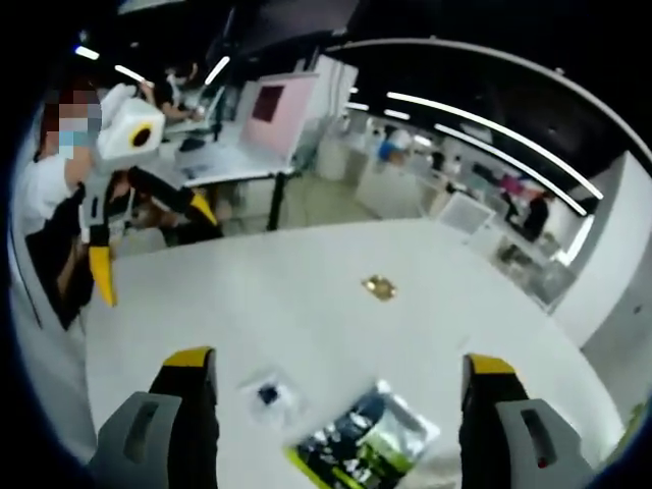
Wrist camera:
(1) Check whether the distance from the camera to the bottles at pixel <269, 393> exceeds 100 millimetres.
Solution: Yes.
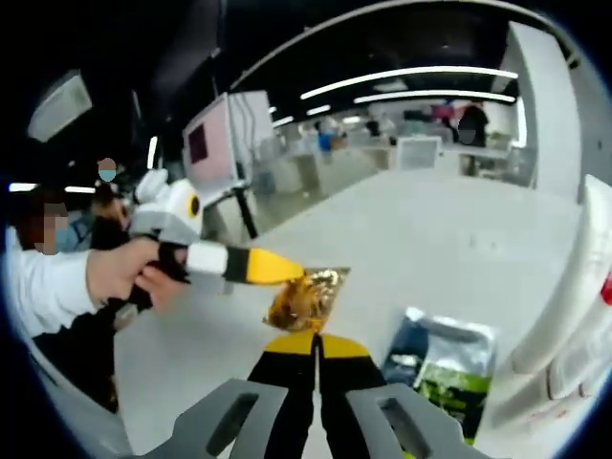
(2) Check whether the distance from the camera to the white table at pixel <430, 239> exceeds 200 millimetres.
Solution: Yes.
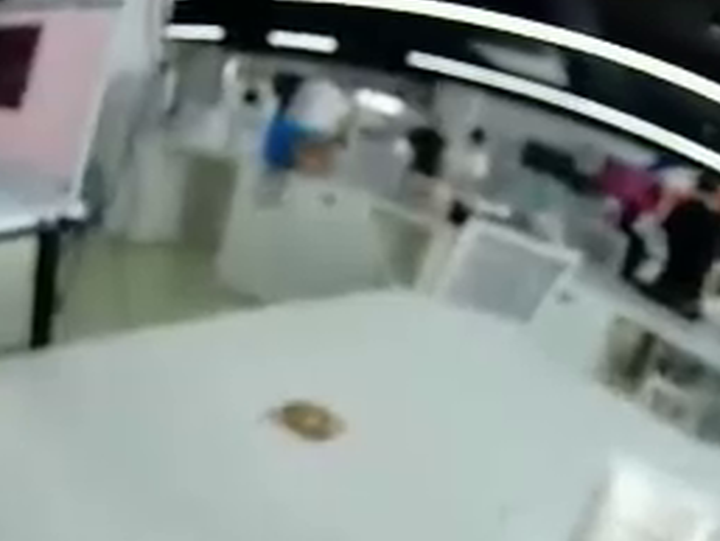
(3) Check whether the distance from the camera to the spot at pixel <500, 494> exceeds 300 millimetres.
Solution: Yes.
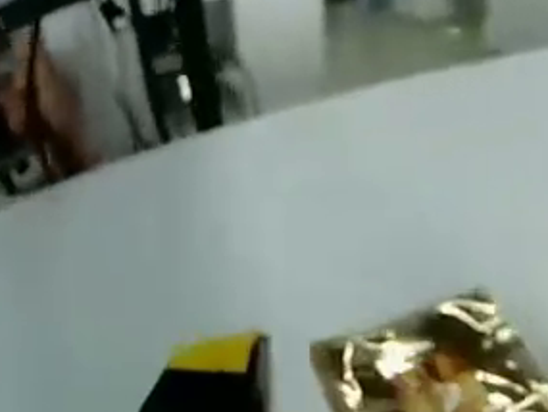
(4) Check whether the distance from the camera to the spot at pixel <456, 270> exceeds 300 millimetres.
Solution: No.
